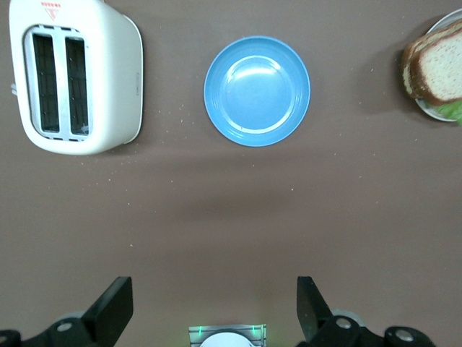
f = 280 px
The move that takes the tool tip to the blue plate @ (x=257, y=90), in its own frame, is 55 millimetres right, 194 millimetres up and 388 millimetres forward.
